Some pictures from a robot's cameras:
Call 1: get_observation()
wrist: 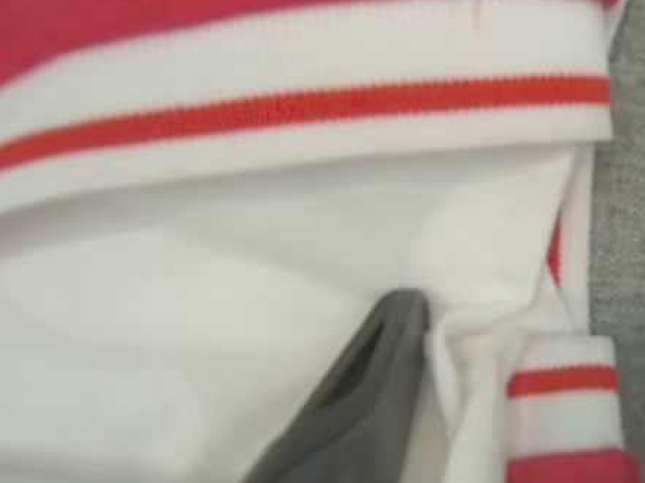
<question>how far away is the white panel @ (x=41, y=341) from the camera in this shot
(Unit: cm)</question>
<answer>10.8 centimeters or so.</answer>
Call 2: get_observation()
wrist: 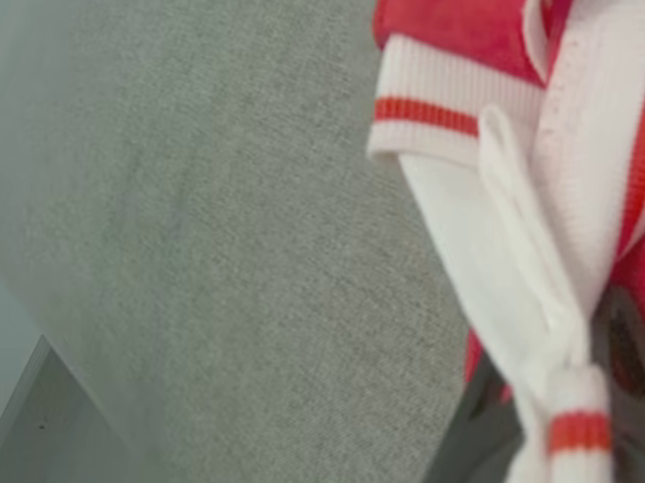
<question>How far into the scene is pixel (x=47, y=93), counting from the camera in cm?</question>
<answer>Estimated at 39.6 centimeters.</answer>
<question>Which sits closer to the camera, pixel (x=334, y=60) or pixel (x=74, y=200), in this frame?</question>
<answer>Pixel (x=334, y=60) is nearer the lens.</answer>
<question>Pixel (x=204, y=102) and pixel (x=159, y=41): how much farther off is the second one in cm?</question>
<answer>I'd say 4.2 centimeters.</answer>
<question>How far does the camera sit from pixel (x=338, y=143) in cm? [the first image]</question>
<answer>Estimated at 8.9 centimeters.</answer>
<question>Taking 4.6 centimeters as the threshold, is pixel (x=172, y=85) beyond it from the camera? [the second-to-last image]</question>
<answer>Yes</answer>
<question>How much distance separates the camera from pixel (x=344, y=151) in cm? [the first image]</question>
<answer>8.9 centimeters, roughly.</answer>
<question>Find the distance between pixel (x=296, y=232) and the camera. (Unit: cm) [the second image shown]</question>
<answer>Pixel (x=296, y=232) sits about 21.5 centimeters away.</answer>
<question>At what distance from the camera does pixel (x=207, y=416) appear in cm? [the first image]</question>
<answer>Close to 10.2 centimeters.</answer>
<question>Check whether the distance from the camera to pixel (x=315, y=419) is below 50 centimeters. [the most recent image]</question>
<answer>Yes</answer>
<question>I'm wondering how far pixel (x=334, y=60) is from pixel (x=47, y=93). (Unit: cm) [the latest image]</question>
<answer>Around 21.8 centimeters, point to point.</answer>
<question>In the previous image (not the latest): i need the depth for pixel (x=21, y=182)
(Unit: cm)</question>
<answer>10.1 centimeters from the camera.</answer>
